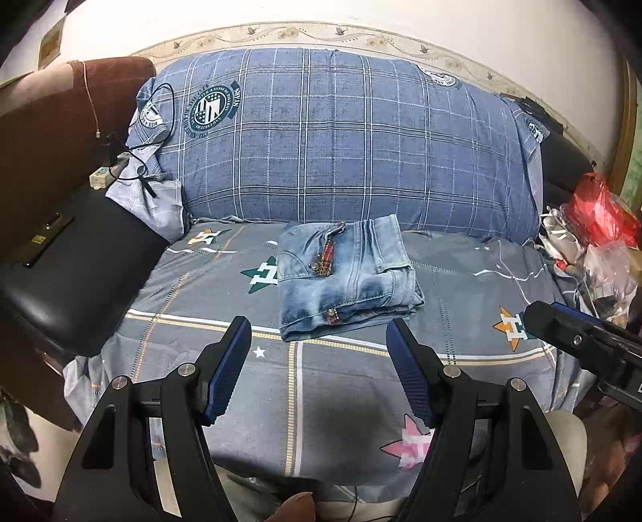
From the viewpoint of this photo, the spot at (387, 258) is three hundred sixty-two millimetres away.
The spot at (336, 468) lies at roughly two hundred nineteen millimetres from the camera.
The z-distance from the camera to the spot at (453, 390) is sixty-two millimetres.
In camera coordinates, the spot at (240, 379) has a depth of two hundred eighty-two millimetres.
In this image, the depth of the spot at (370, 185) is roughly five hundred sixty millimetres.
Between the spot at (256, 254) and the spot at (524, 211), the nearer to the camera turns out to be the spot at (256, 254).
